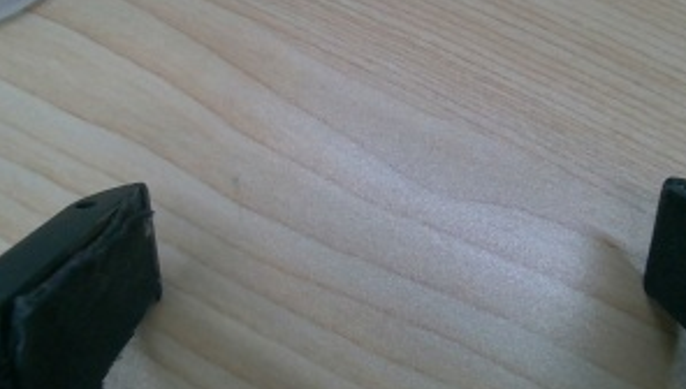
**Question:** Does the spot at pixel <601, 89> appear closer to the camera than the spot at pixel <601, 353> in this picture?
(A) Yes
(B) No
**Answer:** (B)

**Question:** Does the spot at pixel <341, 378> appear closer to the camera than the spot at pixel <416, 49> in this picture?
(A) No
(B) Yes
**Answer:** (B)

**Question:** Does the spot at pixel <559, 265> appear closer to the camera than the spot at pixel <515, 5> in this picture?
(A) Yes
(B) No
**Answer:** (A)

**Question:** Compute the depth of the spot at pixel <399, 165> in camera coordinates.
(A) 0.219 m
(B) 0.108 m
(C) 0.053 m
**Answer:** (B)

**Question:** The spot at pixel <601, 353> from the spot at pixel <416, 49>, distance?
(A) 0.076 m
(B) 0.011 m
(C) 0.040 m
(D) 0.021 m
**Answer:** (A)

